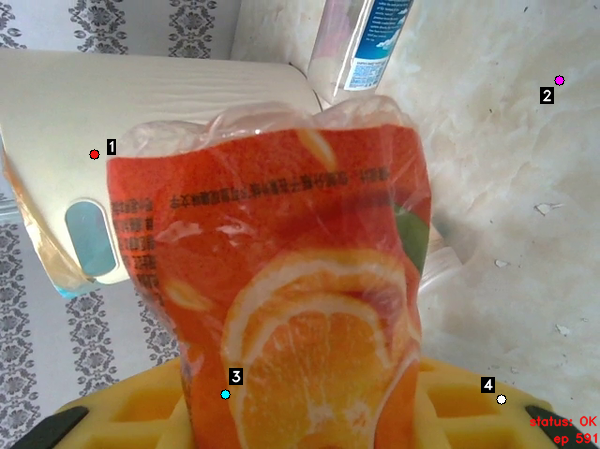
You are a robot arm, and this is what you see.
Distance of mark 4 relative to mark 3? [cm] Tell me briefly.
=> Somewhere around 4.9 cm.
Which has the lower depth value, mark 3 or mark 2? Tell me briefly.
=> Mark 3 sits closer.
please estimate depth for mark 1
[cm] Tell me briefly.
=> Somewhere near 30.7 cm.
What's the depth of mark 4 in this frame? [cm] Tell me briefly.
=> Close to 6.5 cm.
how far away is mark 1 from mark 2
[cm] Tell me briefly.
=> I get 33.5 cm.
